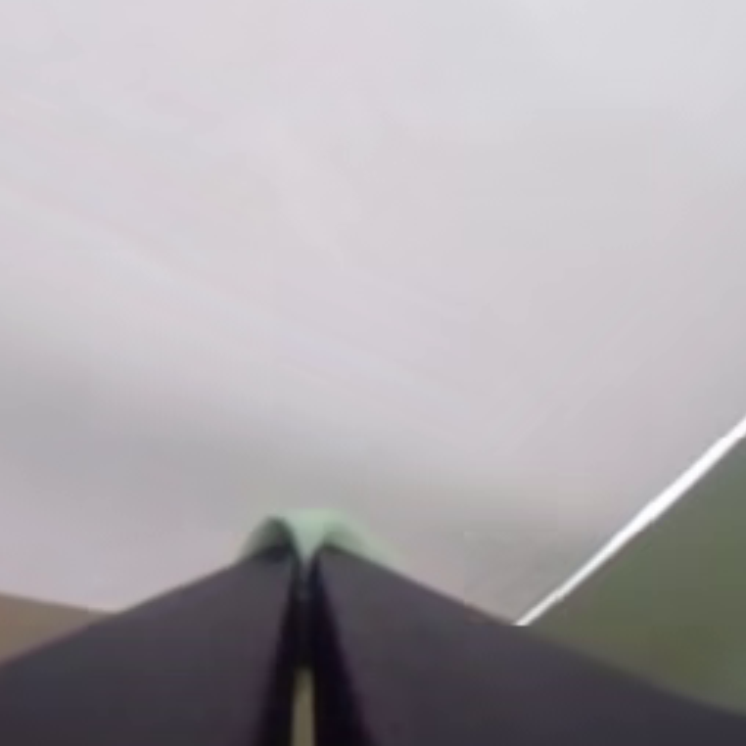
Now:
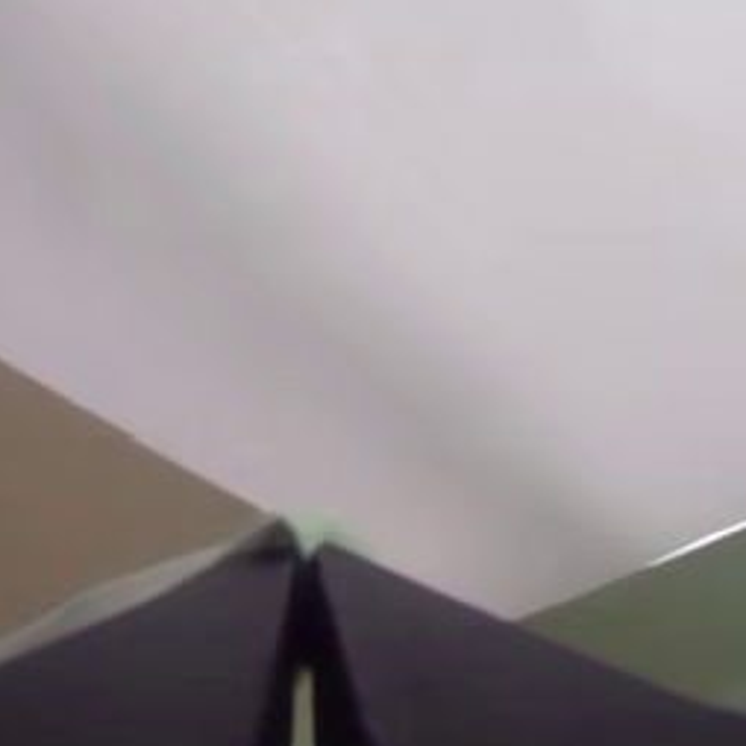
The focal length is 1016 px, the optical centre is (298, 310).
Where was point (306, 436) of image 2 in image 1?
[217, 529]
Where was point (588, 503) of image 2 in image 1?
[528, 500]
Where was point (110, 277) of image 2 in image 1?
out of view
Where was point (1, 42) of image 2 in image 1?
out of view
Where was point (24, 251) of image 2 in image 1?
out of view
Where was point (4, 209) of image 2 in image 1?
out of view
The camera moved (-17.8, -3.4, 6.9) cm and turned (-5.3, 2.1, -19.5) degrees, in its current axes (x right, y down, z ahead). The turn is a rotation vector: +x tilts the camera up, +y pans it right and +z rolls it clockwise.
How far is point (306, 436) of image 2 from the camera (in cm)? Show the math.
Same point in image 1: (217, 529)
Lens distortion: small
Corrected for the turn = (217, 529) rotated by (5.3, -2.1, 19.5) degrees = (129, 390)
Shift in x = 129 - 306 = -177 px
Pixels from centre = 129 - 298 = -169 px
Depth = (focal length · move right - pixels from centre · move ahead) / shift = (1016 · (-17.8) - (-169) · 6.9) / (-177) = (-18084.8 - (-1166.1)) / (-177) = -16918.7 / (-177) = 95.6 cm
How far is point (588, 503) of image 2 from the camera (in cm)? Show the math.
Same point in image 1: (528, 500)
Lens distortion: too large to triangulate
Depth ≈ 112.9 cm
